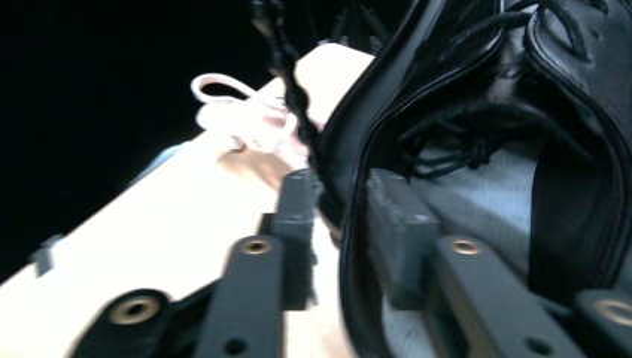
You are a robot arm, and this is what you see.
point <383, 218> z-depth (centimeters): 8.5
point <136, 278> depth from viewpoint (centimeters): 35.6
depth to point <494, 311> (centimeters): 5.4
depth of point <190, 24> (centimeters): 90.3
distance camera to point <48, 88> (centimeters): 75.9
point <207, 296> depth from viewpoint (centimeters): 6.5
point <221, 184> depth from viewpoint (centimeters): 41.2
